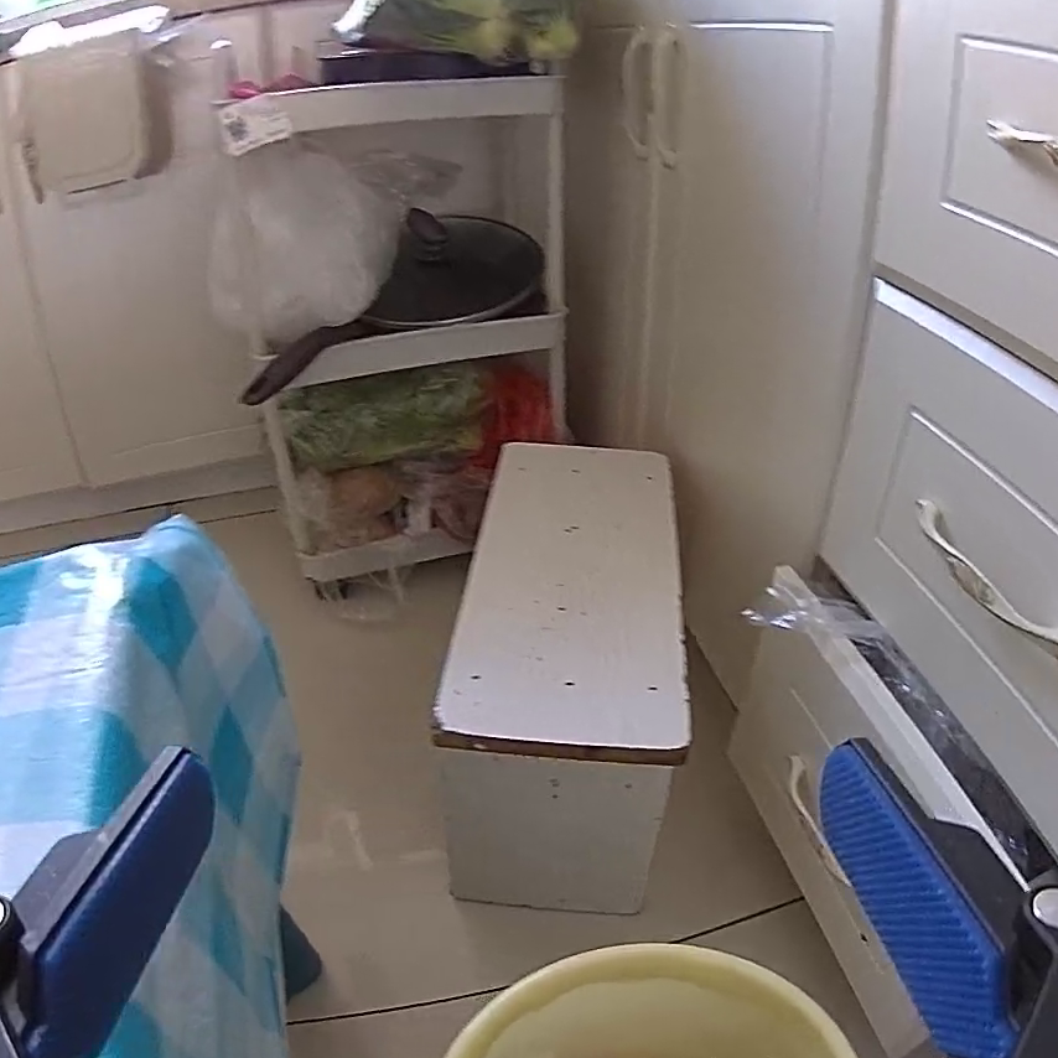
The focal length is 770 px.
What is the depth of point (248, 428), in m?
1.071
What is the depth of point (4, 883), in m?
0.200
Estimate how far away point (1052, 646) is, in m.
0.316
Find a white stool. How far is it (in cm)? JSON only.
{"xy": [563, 700], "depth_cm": 50.4}
